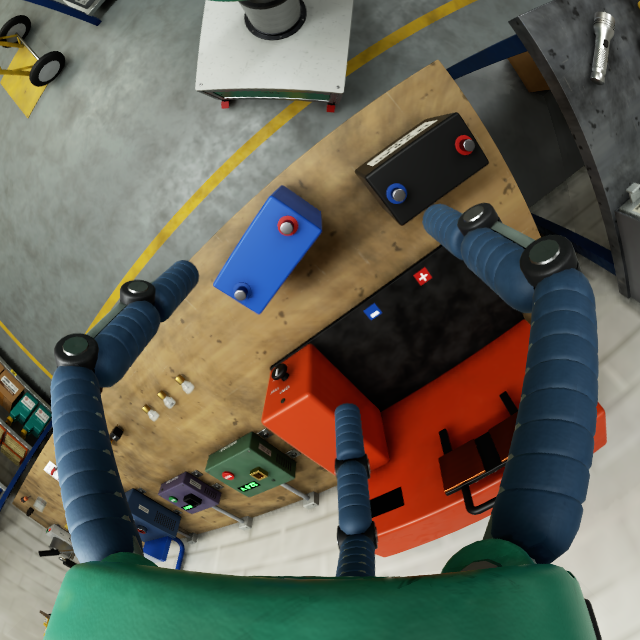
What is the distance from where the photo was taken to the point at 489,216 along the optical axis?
9.5 centimetres

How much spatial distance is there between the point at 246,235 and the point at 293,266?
0.07 meters

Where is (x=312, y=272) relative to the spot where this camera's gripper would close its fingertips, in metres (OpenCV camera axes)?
(-0.014, -0.077, 0.400)

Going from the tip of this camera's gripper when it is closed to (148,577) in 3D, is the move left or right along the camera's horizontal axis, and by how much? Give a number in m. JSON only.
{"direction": "left", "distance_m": 0.018}

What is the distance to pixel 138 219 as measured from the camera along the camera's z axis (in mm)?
1353

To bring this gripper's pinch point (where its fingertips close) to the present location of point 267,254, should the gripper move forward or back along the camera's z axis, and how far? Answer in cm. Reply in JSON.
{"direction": "forward", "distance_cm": 24.9}

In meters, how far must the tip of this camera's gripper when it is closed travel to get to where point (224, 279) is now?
0.30

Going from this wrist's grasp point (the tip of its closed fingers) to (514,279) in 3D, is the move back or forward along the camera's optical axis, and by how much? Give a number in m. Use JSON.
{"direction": "back", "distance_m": 0.095}

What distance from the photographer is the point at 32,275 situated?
57.68 inches

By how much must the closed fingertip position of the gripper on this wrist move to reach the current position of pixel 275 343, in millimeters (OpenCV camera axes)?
(-88, 50, 471)

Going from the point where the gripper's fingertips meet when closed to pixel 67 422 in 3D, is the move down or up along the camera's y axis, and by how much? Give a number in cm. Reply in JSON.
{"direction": "down", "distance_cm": 2.9}

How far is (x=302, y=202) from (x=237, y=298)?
0.17 meters

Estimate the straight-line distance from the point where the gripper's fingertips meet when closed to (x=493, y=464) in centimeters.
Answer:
38.4

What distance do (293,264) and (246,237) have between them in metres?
0.07

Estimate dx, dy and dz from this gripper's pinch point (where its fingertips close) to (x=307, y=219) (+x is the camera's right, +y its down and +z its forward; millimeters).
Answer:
(-17, -120, 231)

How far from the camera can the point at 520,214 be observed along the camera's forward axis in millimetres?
506

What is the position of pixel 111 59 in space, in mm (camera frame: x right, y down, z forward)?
(-945, -1181, 957)

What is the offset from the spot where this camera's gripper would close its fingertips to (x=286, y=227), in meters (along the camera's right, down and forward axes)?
(-0.041, -0.106, 0.216)

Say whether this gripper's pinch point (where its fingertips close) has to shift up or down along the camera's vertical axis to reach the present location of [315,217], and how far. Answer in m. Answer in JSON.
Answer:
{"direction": "up", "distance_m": 0.136}

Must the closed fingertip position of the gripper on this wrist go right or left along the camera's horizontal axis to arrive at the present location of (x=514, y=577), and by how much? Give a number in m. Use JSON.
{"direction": "right", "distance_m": 0.019}
